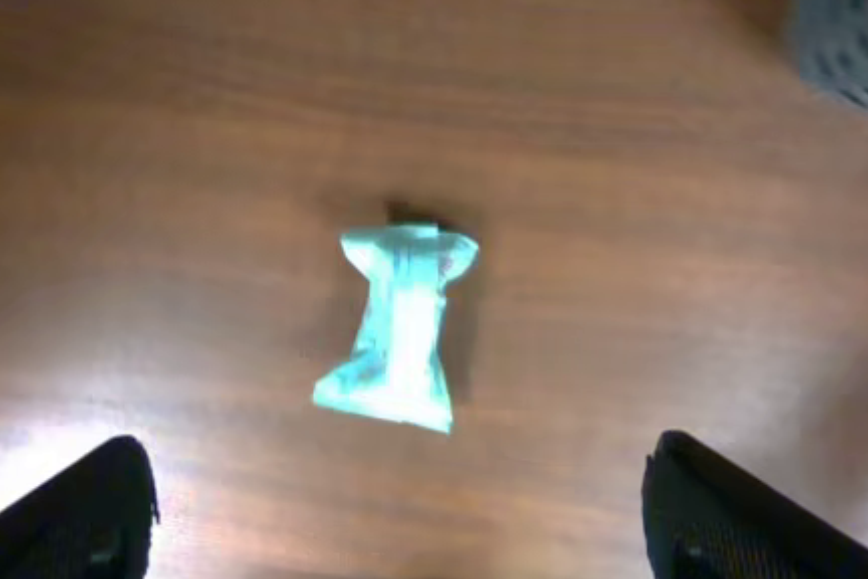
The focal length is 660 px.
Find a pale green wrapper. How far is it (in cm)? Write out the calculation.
Pixel: (410, 258)
Edges: (381, 417), (416, 225)
Span in the image = √((416 − 381)² + (417 − 225)²) = 195 px
Actual span ≈ 11.6 cm
Depth = focal length × actual span ÷ span in the image = 660 × 11.6 ÷ 195 = 39.3 cm
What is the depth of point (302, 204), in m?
0.404
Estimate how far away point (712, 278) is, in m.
0.398
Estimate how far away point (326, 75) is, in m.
0.394
